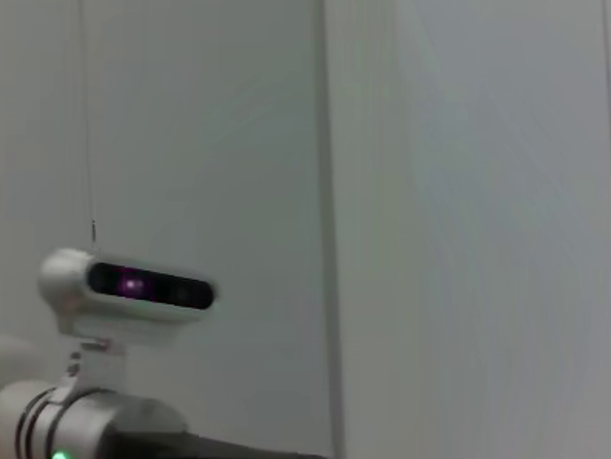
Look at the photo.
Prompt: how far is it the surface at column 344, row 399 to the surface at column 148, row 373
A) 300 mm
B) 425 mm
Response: A) 300 mm

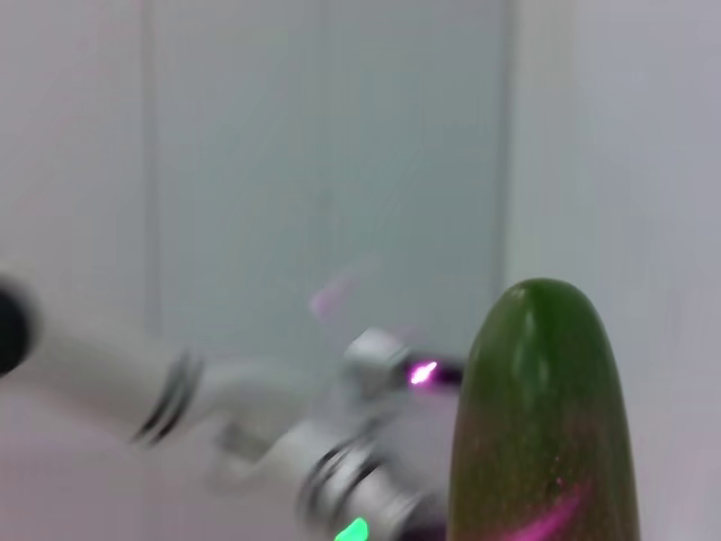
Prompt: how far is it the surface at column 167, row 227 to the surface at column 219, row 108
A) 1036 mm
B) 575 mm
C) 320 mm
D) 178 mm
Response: D) 178 mm

